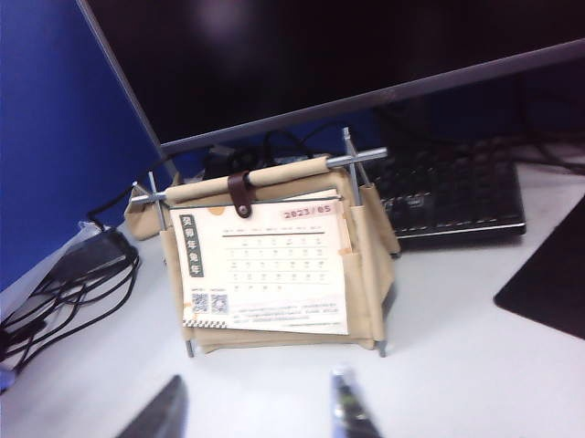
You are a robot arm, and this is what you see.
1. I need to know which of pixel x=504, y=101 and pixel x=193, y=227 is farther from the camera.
pixel x=504, y=101
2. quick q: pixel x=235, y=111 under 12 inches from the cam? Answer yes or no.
No.
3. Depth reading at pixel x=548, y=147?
Its depth is about 20.1 inches.
